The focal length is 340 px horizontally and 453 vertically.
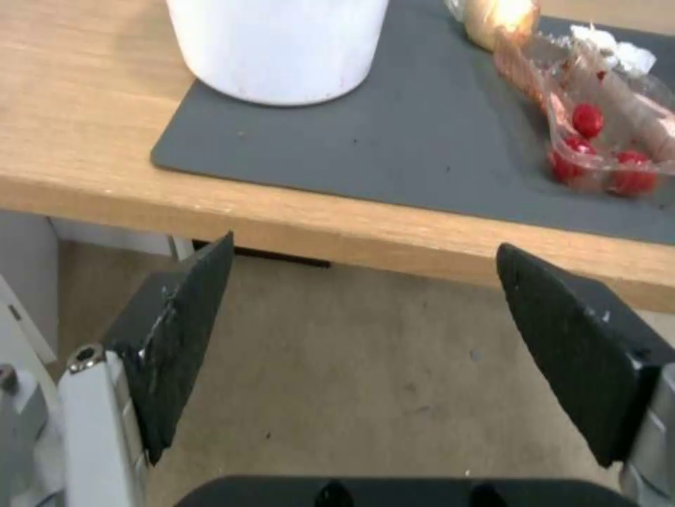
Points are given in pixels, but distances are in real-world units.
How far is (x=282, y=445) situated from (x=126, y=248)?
2.524ft

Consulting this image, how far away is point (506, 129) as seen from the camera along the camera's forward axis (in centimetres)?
31.5

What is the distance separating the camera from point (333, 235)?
0.751ft

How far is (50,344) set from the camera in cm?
94.1

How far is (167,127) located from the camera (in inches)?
10.48

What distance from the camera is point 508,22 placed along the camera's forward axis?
39.2 centimetres

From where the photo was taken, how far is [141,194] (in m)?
0.227

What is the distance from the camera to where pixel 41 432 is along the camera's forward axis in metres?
0.074

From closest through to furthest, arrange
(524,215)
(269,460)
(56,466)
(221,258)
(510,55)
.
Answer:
1. (56,466)
2. (221,258)
3. (524,215)
4. (510,55)
5. (269,460)

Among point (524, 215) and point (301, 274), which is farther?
point (301, 274)

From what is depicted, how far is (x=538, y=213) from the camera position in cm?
25.5

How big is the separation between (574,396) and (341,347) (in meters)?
0.983

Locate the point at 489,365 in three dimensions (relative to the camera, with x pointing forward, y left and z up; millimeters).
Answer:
(1070, -478, -259)

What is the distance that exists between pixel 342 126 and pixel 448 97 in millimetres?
122

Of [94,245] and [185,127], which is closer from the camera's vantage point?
[185,127]

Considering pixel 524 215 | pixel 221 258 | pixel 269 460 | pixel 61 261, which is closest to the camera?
pixel 221 258

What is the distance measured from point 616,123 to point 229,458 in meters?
0.889

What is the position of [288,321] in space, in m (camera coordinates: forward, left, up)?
(1.087, 0.153, -0.158)

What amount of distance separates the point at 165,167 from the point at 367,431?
32.16 inches

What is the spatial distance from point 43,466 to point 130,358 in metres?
0.023

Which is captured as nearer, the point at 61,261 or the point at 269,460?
the point at 269,460

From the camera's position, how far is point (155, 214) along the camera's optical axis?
0.754ft

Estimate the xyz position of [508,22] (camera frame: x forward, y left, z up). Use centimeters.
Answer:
(39.2, -19.7, 20.0)
